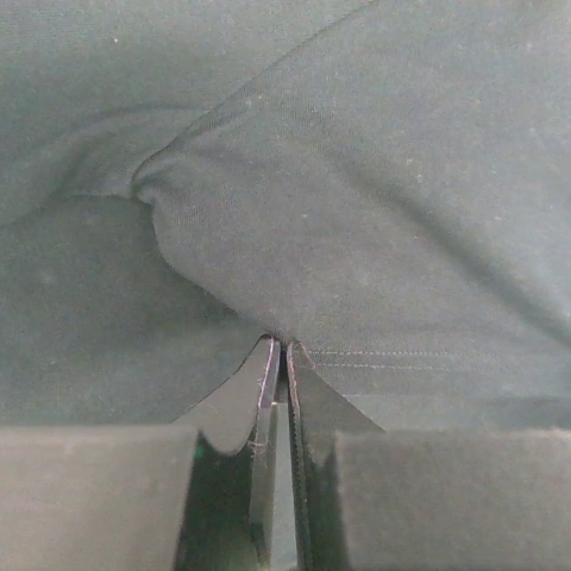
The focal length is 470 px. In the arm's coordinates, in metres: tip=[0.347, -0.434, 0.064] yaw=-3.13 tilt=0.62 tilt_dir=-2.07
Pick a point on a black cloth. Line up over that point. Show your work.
Black cloth: pixel (414, 189)
Spot straight below the gripper: (262, 322)
Gap right in the image ≈ 0.059 m
Gap up in the image ≈ 0.044 m
Image right, in the arm's axes = (cos(yaw), sin(yaw)) = (cos(-3.13), sin(-3.13)) = (-1.000, -0.012)
Image up, in the arm's axes = (-sin(yaw), cos(yaw)) = (0.012, -1.000)
Move = gap right × image right + gap up × image up = 0.059 × (-1.000, -0.012) + 0.044 × (0.012, -1.000) = (-0.058, -0.045) m
New position = tip + move = (0.347, -0.434) + (-0.058, -0.045) = (0.289, -0.479) m
Length of the move = √((-0.058)² + (-0.045)²) = 0.073 m
Lined up before moving (within 0.02 m)? 0.073 ≥ 0.02, so no
